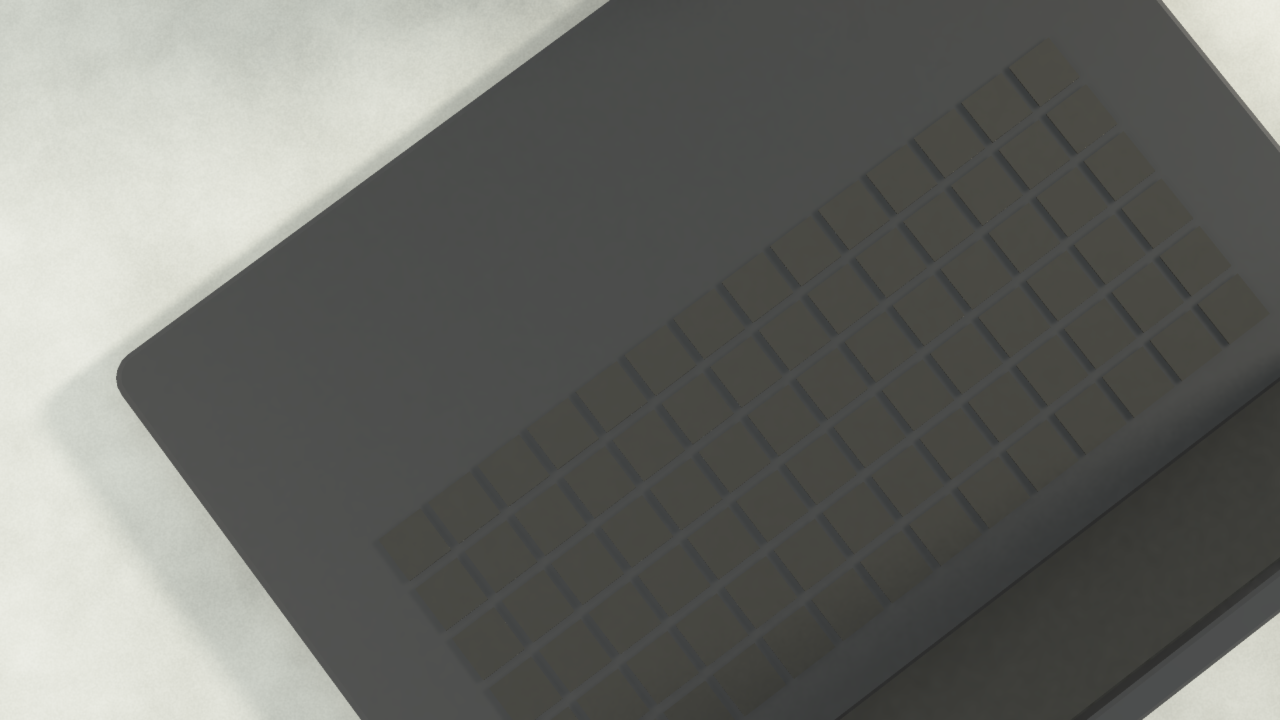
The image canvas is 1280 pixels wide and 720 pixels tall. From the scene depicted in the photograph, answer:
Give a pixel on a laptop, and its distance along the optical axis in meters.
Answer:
(769, 376), 0.859 meters

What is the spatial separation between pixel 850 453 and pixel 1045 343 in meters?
0.07

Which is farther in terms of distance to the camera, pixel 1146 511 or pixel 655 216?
pixel 655 216

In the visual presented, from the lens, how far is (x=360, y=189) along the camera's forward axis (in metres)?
0.87

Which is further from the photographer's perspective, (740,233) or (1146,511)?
(740,233)

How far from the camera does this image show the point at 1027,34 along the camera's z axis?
0.88m

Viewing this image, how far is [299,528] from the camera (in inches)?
33.60

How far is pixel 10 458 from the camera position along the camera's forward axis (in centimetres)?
86.9

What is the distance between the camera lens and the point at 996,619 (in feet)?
2.67

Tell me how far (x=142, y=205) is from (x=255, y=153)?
39 mm

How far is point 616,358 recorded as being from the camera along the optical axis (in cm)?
86.1

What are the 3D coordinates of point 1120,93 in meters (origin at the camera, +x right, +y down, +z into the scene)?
(0.152, -0.084, 0.873)

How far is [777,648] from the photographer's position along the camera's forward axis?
0.85 metres

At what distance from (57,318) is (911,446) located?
0.891 ft

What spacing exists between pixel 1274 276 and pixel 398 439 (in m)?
0.28

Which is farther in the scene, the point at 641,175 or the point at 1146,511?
the point at 641,175

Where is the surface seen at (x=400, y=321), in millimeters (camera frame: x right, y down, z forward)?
(-75, -12, 863)

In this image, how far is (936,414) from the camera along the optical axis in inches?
33.79
